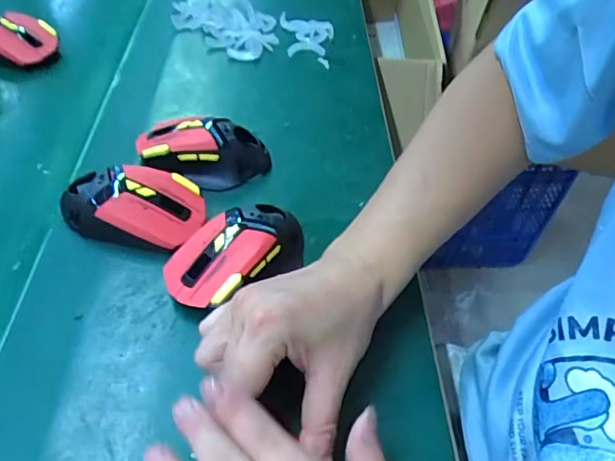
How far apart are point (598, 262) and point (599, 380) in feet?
0.211

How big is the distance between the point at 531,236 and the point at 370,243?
3.166 ft

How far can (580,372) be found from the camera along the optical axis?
10.98 inches

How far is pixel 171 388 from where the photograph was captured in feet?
1.075

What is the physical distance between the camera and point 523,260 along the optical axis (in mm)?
1250

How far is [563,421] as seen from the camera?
28.2 centimetres

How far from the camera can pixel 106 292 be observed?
37.5cm

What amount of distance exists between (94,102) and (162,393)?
1015mm

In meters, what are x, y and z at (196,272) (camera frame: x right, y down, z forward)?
(-0.080, 0.030, 0.361)

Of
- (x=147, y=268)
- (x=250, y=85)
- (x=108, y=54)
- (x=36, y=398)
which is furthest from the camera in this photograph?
(x=108, y=54)

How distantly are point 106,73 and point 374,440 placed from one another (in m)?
1.059

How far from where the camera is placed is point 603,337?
274 millimetres

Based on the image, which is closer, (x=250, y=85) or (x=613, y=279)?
(x=613, y=279)

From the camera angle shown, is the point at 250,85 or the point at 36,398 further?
the point at 250,85

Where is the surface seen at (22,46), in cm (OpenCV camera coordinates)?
(-33.7, -21.9, 59.6)

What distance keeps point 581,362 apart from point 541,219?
96.6cm

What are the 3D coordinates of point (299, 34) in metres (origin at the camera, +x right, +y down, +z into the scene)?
(-0.011, -0.250, 0.642)

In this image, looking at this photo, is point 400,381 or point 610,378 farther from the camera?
point 400,381

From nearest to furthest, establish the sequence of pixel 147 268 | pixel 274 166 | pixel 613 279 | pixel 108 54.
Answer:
pixel 613 279, pixel 147 268, pixel 274 166, pixel 108 54

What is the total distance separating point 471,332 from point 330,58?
0.779m

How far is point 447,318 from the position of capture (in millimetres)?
1177

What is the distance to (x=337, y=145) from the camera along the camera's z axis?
0.503 metres

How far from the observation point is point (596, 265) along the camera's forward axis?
10.87 inches
